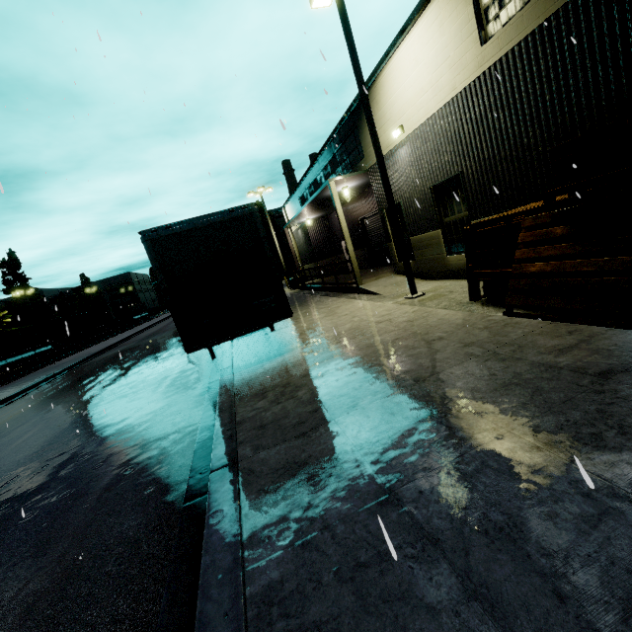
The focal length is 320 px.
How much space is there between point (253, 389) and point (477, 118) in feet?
29.7

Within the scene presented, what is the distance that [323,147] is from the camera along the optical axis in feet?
58.8

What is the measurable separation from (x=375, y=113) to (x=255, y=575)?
14585 millimetres

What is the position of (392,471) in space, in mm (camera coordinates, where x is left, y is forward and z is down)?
(-688, 2840, 1398)

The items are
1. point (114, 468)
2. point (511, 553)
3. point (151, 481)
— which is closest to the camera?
point (511, 553)

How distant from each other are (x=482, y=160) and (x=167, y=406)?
10503 millimetres

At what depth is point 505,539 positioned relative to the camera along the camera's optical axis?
1.98m

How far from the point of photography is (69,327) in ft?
124

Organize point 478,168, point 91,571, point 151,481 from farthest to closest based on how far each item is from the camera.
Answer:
point 478,168
point 151,481
point 91,571

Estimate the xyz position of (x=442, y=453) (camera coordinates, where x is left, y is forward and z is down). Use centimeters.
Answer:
(-115, 286, 125)

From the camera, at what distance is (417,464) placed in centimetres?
283

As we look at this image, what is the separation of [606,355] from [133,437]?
25.1 ft

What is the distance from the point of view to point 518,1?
6812 mm

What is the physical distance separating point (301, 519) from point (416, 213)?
11.9 meters

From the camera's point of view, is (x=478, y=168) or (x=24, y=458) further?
(x=478, y=168)

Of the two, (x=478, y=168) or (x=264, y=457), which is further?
(x=478, y=168)

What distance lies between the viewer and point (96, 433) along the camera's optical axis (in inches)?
285

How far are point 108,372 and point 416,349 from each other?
1585 cm

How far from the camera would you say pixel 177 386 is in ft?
29.6

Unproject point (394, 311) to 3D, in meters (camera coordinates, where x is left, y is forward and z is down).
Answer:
(-2.15, 8.64, -0.12)

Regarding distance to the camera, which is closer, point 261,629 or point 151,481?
point 261,629

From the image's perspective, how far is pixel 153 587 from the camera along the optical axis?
275 centimetres

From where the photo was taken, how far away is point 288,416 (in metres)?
4.51
